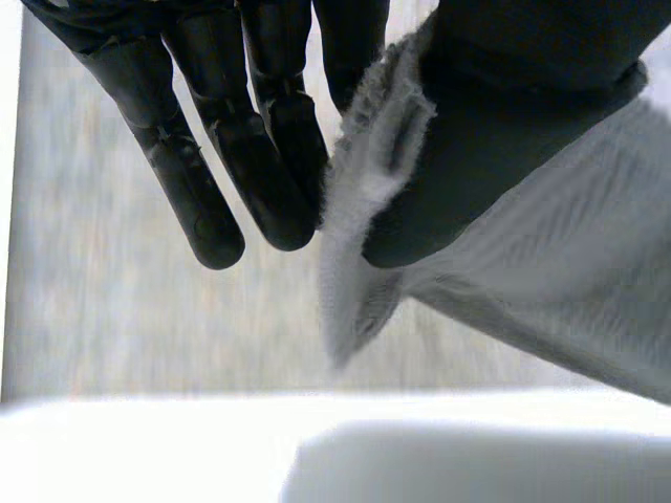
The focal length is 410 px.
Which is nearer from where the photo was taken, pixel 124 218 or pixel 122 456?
pixel 122 456

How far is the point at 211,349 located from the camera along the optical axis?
0.598m

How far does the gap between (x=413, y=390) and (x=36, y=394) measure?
1.773 ft

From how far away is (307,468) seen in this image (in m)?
0.429

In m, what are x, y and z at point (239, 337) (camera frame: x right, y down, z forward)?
(-0.143, 0.122, 0.605)

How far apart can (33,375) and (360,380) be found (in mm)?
458

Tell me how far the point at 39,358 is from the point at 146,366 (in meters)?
0.138

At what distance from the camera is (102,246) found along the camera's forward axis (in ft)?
1.870

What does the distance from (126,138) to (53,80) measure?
4.71 inches

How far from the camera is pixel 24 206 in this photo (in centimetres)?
55.2

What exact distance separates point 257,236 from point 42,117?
0.330 metres

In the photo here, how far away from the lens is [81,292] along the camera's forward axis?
565 millimetres

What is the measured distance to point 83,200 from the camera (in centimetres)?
56.5

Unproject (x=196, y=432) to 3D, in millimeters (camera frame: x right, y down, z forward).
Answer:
(-167, 212, 487)

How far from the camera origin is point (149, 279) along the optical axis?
582 mm

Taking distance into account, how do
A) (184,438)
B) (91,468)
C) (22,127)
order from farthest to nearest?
1. (22,127)
2. (184,438)
3. (91,468)

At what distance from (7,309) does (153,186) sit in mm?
252

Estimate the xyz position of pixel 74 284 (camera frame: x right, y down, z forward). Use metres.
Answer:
(-0.361, 0.041, 0.564)

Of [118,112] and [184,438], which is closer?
[184,438]

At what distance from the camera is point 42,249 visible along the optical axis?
1.823 ft

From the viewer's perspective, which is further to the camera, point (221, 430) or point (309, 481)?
point (221, 430)

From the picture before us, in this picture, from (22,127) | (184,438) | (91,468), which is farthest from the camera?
(22,127)

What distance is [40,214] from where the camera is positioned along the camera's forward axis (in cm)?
55.5
